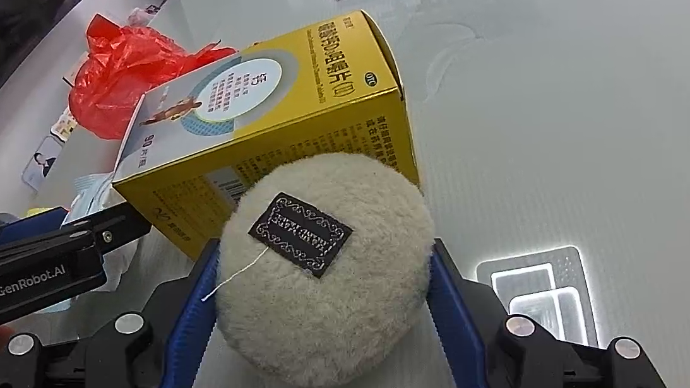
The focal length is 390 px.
Query: Jaw opening for the cream plush ball (millimetres)? Return JSON.
Result: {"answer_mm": 58}
Query: Find the distance between the cream plush ball and the camera. Give it in millimetres. Return JSON.
Result: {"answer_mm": 94}
Query: Find the distance between the red bag near (127, 82) and the cream plush ball near (322, 272). Give it in millimetres. Return JSON.
Result: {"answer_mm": 183}
Query: For this image, determine the depth of the box. Give it in millimetres. Return JSON.
Result: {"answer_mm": 124}
Query: The red bag — depth (millimetres)? Return JSON.
Result: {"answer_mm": 211}
